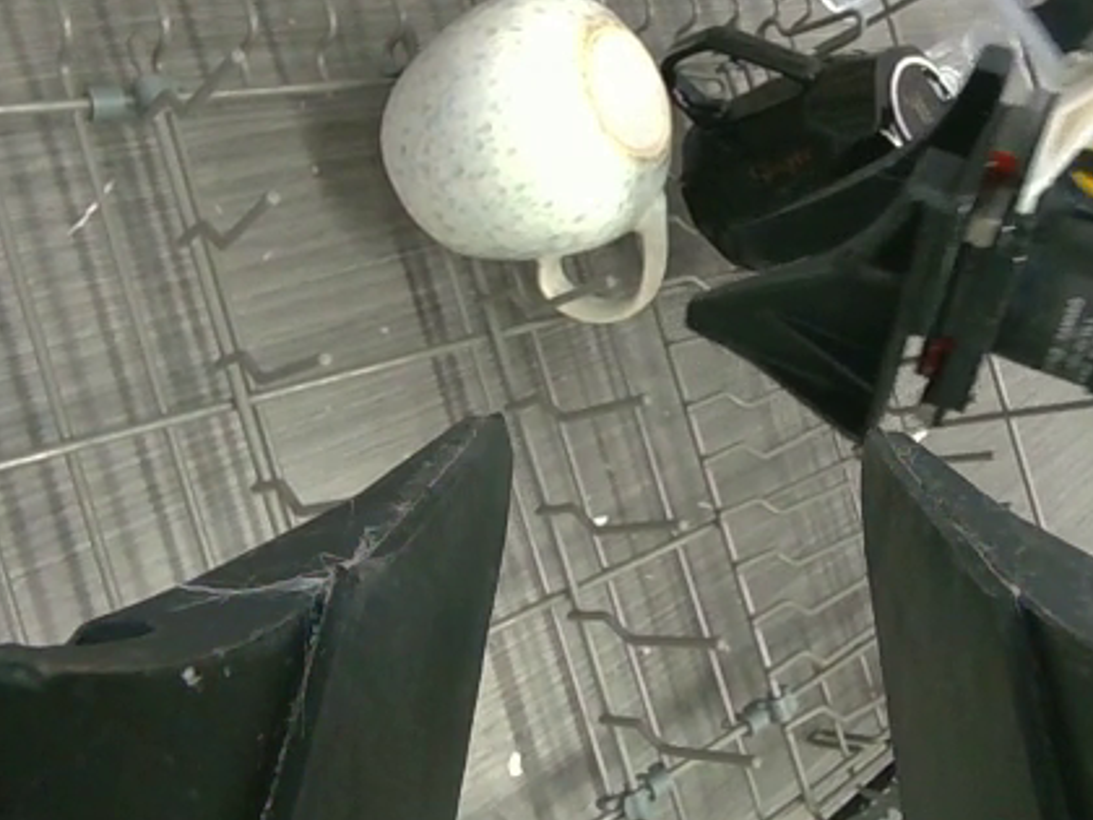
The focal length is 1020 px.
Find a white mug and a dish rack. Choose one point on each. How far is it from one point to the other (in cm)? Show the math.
White mug: at (526, 134), depth ≈ 33.3 cm
Dish rack: at (162, 321), depth ≈ 36.5 cm
Gap in the image plane ≈ 15.0 cm
Depth gap = 36.5 - 33.3 = 3.2 cm
Straight-line distance = sqrt(gap in the image plane^2 + depth gap^2) = sqrt(15.0^2 + 3.2^2) = 15.3 cm
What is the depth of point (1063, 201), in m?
0.300
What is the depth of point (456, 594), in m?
0.116
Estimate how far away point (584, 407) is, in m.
0.474
